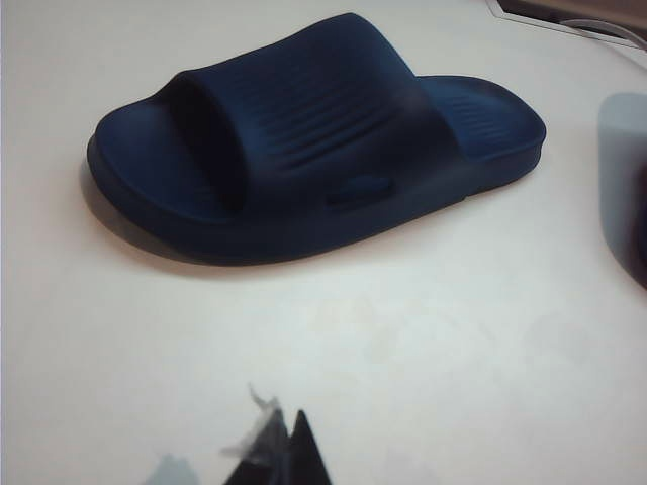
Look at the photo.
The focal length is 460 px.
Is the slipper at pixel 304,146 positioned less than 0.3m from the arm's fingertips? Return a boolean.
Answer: true
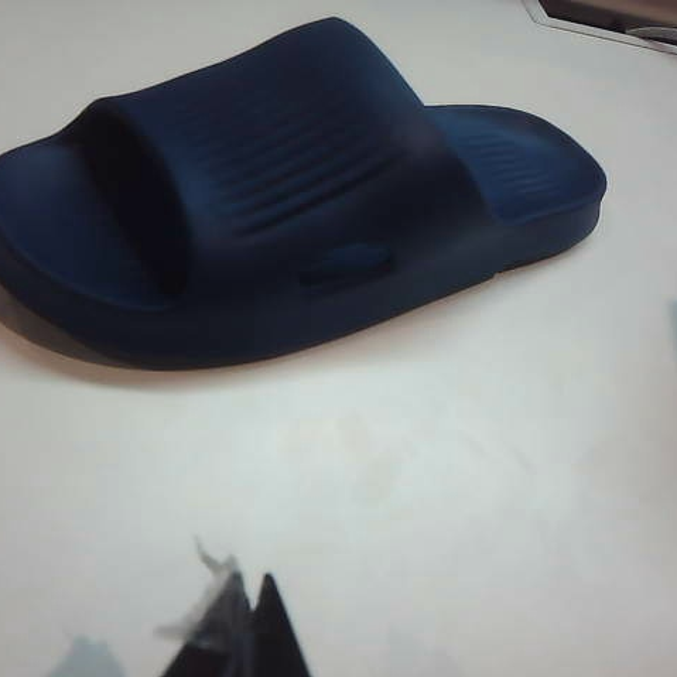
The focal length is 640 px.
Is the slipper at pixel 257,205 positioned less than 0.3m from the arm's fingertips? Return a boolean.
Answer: true
